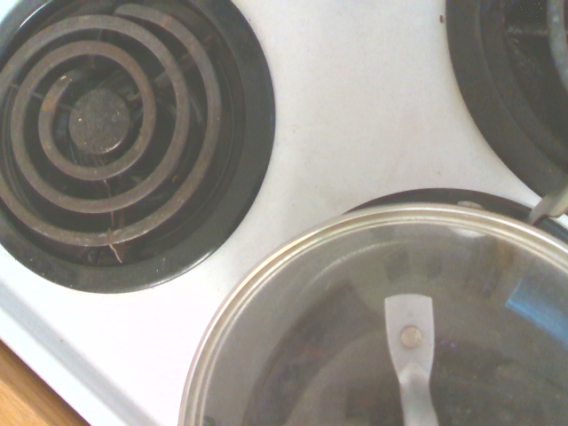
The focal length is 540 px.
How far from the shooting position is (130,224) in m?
0.277

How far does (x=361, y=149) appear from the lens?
27.0cm

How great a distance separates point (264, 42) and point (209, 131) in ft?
0.184

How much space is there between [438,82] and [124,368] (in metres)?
0.217

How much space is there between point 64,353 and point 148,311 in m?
0.052

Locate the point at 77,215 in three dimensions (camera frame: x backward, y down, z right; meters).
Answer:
(-0.283, 0.004, -0.108)

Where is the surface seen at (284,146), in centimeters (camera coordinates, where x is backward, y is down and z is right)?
(-27.6, -3.2, 0.0)

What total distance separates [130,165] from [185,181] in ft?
0.101

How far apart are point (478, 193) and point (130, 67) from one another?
0.186 metres

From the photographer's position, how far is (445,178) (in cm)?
26.4

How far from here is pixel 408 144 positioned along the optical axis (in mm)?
267

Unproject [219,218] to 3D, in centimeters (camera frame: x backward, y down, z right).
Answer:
(-27.4, 0.5, -3.3)

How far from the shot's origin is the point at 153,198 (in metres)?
0.276

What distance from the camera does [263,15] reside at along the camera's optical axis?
0.923 feet

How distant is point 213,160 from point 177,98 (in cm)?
3.7

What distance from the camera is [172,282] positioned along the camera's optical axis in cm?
28.2

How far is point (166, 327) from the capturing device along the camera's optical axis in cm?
28.2

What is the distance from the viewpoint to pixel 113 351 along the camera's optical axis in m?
0.286
